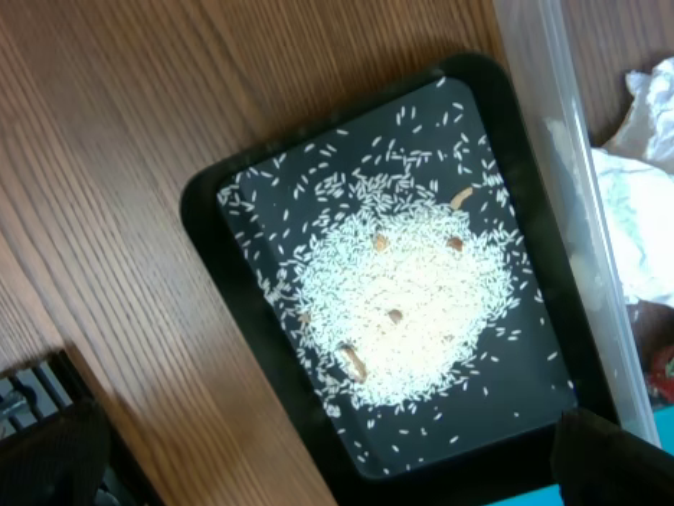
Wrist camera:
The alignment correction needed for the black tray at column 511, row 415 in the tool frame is 12.8 cm to the right and 17.4 cm down.
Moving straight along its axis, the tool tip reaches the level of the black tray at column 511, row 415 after 18.0 cm.
